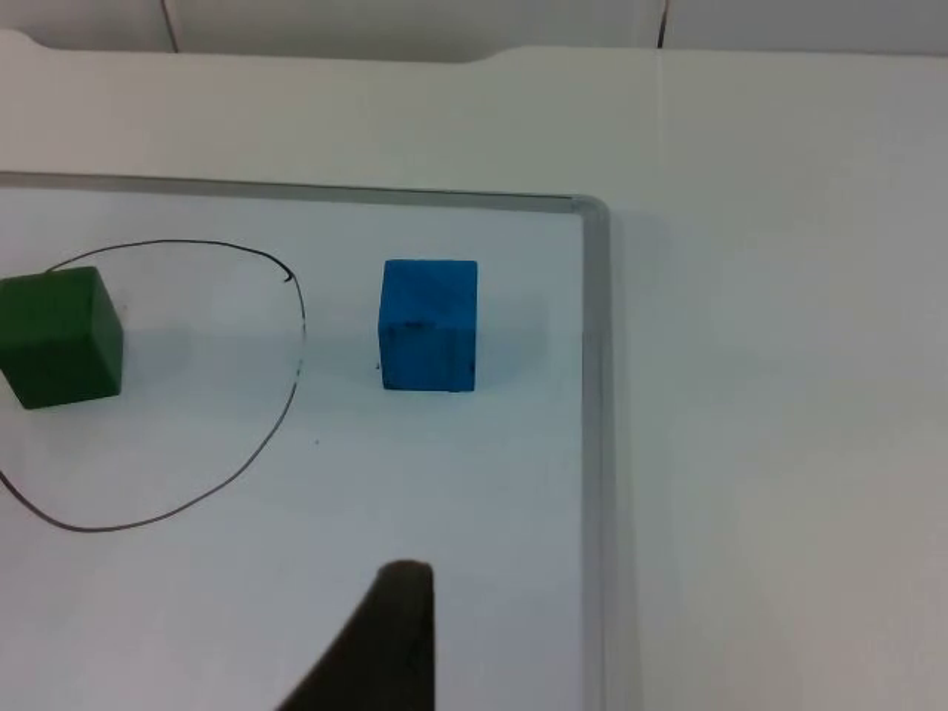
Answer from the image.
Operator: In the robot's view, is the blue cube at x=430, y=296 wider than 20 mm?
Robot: Yes.
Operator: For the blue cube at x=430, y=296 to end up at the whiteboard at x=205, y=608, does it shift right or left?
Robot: Left.
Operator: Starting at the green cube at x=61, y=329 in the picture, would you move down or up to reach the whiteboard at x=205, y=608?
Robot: Down.
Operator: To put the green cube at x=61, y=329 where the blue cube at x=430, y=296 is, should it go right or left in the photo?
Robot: Right.
